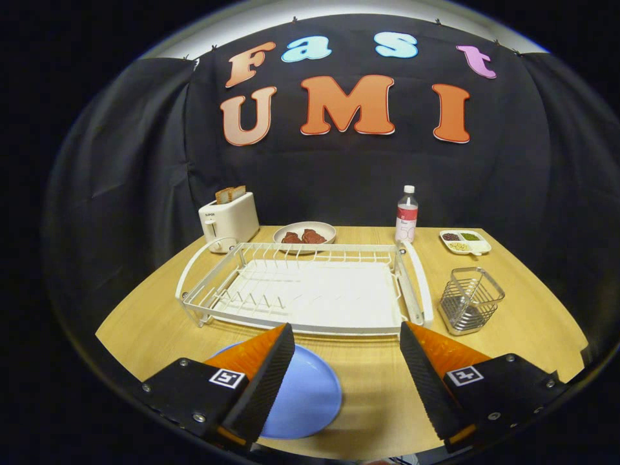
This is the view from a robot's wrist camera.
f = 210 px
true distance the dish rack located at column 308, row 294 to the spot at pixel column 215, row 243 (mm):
348
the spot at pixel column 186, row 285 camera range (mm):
456
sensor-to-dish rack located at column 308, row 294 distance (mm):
399
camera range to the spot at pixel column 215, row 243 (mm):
584
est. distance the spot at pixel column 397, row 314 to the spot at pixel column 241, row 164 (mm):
850
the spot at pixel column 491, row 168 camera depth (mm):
568
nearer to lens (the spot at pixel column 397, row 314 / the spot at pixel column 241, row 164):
spot at pixel column 397, row 314
